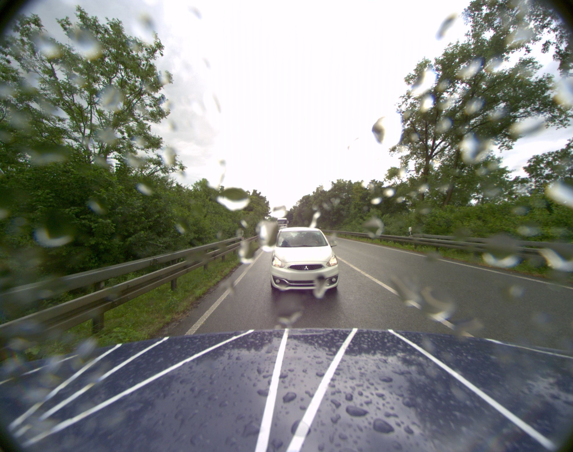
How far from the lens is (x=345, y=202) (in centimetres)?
3772

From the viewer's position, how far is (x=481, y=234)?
31.1 ft

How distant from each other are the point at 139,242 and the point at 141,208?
1622 mm

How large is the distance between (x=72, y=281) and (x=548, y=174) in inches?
1798

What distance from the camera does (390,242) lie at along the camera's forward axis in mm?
14996

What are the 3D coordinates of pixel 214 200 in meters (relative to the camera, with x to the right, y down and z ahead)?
(-8.01, -3.04, 22.04)

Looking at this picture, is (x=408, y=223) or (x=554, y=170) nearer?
(x=408, y=223)

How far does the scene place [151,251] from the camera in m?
6.34

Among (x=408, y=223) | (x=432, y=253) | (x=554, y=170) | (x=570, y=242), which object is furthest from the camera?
(x=554, y=170)

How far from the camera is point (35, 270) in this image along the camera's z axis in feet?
14.1

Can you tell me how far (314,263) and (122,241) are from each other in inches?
252

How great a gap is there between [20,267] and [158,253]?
2730 millimetres

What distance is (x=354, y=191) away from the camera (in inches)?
1245

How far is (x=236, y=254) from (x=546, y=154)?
37134mm

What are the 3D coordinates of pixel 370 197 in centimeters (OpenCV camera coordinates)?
(1092, -403, 2642)

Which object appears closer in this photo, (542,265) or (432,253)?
(542,265)

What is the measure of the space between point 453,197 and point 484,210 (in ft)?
65.5

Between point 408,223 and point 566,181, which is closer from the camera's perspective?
point 408,223

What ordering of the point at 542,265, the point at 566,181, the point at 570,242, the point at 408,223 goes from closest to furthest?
the point at 542,265, the point at 570,242, the point at 408,223, the point at 566,181

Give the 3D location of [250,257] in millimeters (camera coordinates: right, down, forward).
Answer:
(-1977, 1540, 10669)

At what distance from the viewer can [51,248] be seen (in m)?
5.00

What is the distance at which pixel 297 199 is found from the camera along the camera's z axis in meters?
79.7

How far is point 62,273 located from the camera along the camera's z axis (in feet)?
17.1
